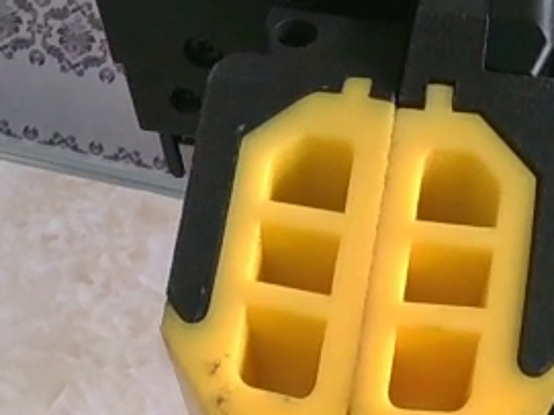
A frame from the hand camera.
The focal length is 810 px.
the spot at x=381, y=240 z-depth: 4.0 inches
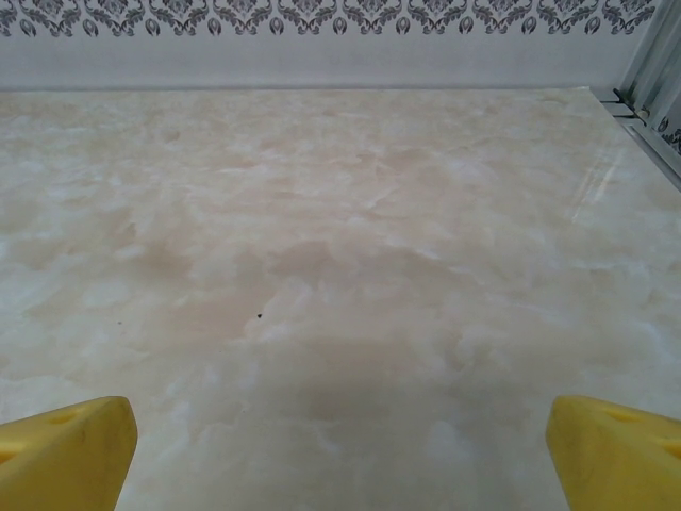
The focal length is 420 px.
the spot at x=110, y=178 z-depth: 11.8 inches
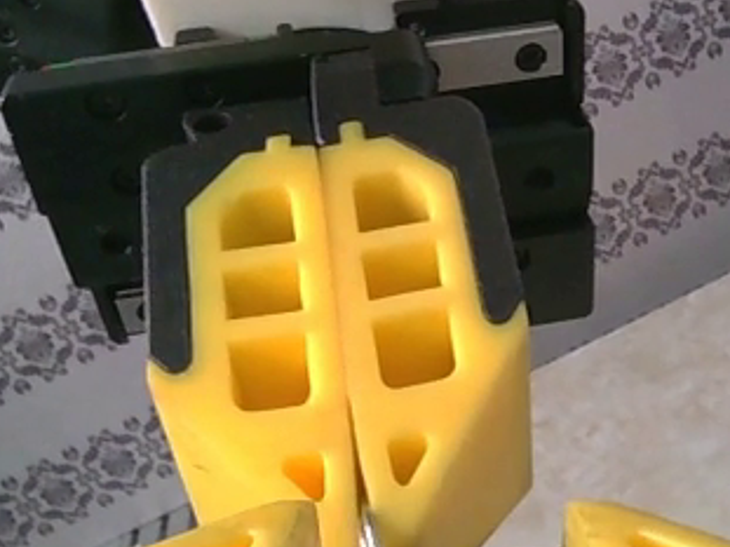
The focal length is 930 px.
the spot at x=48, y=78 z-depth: 6.1 inches
